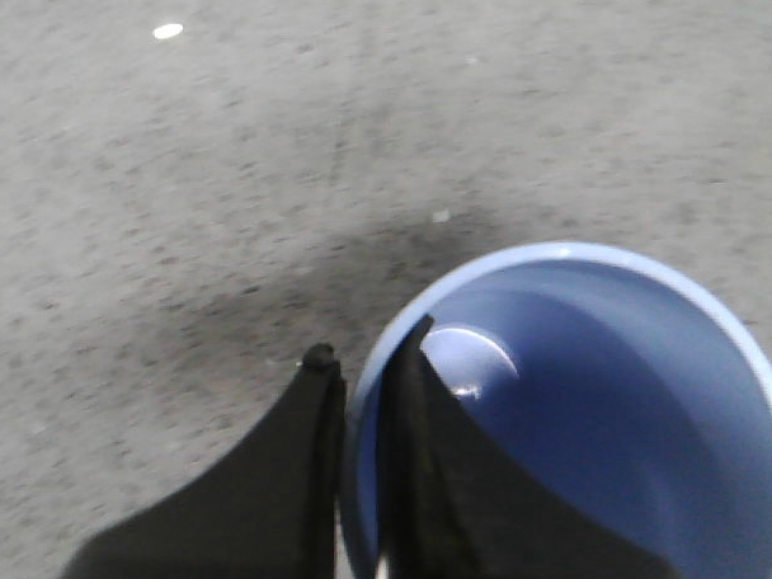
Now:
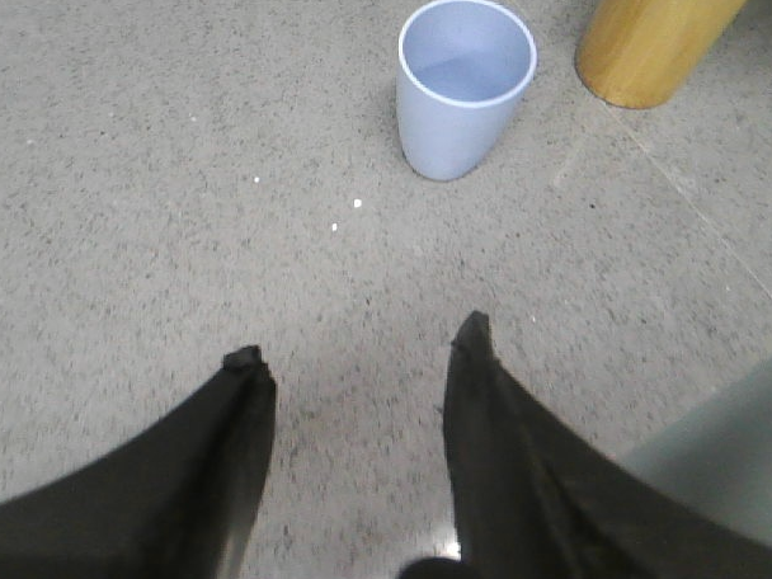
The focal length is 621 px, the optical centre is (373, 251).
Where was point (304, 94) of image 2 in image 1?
[689, 59]
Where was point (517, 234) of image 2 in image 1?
out of view
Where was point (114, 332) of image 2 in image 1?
hidden
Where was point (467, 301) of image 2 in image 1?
out of view
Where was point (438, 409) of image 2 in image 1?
out of view
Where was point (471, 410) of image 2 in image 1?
on the gripper
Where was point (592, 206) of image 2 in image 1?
out of view
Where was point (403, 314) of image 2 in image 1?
out of view
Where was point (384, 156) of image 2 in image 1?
out of view
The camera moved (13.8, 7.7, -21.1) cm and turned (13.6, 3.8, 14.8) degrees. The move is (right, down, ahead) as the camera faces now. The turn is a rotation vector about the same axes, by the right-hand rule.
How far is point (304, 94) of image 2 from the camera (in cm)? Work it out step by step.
Same point in image 1: (689, 59)
Lens distortion: small
Without the rotation = (689, 59) rotated by (-13.6, -3.8, -14.8) degrees = (588, 152)
Shift in x = 588 − 304 = 284 px
Pixels from centre = 588 − 373 = 215 px
Depth = (focal length × move right − pixels from centre × move ahead) / shift = (621 × 13.8 − 215 × (-21.1)) / 284 = (8569.8 − (-4536.5)) / 284 = 13106.3 / 284 = 46.1 cm
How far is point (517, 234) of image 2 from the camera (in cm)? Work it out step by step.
Same point in image 1: out of view, so can't triangulate
Depth ≈ 42.3 cm
